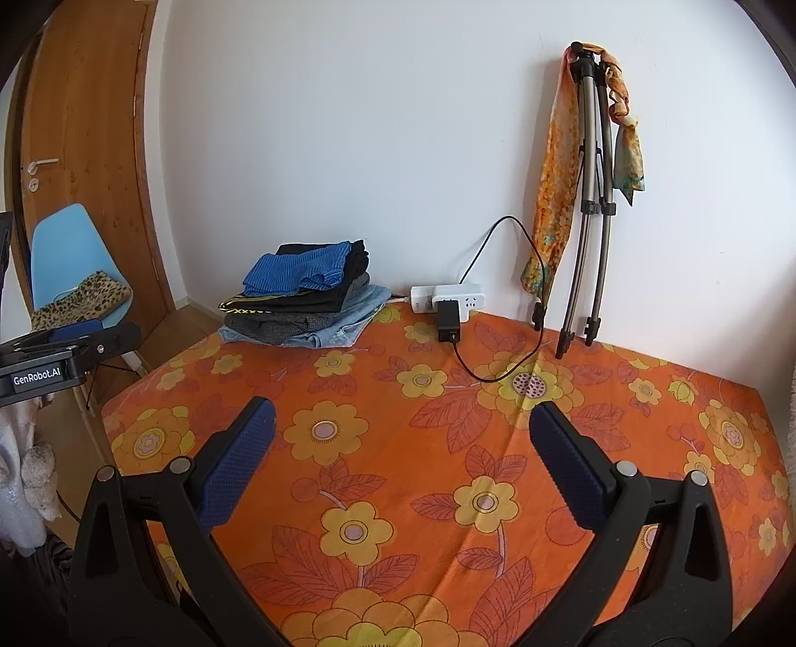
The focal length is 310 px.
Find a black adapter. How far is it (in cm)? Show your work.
Pixel: (448, 326)
Edge pixels: (447, 300), (449, 342)
Size in pixels = sqrt((449 - 447)^2 + (342 - 300)^2) = 42 px
Real size: about 7.4 cm
Distance = focal length * real size / size in pixels = 310 * 7.4 / 42 = 54.6 cm
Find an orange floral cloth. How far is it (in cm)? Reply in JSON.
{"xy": [402, 510], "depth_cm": 26.2}
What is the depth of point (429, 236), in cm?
60.0
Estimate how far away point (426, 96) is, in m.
0.465
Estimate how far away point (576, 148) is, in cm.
35.8
